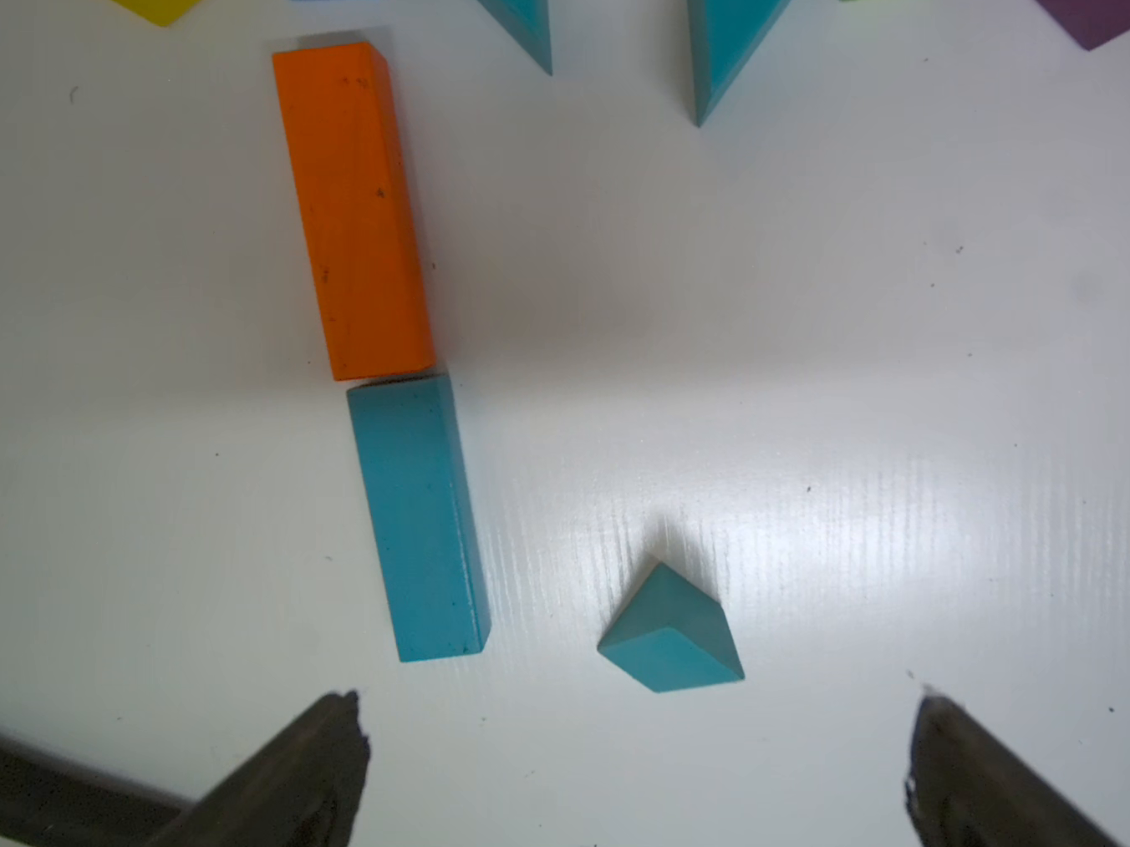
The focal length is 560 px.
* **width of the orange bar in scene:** 3 centimeters
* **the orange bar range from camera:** 16 centimeters
